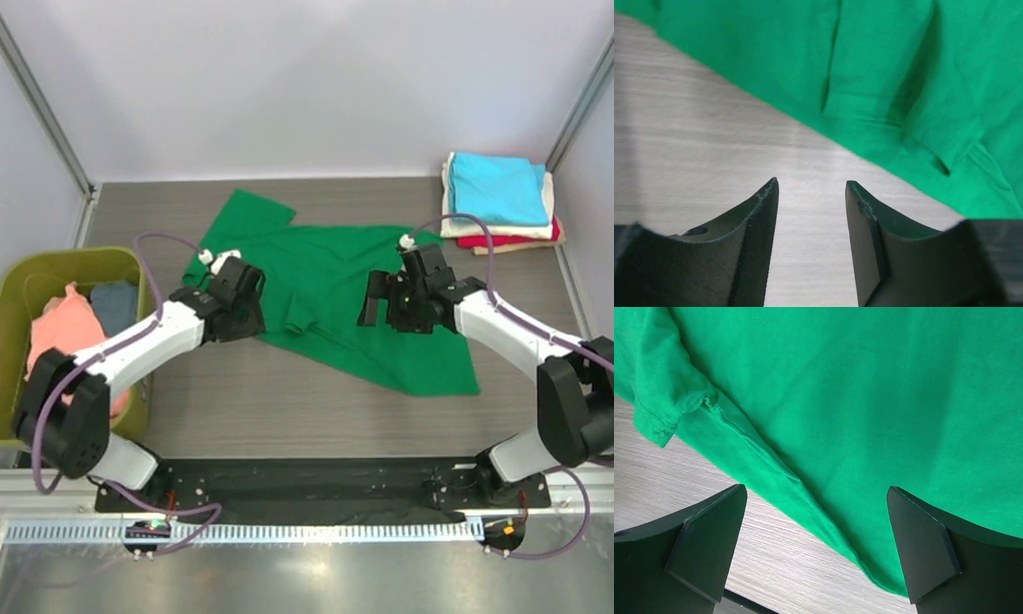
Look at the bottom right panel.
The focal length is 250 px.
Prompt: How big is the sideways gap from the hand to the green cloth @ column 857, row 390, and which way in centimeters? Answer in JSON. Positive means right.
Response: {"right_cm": 3.0}

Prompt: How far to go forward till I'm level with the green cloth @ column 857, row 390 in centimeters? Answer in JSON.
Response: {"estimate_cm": 7.5}

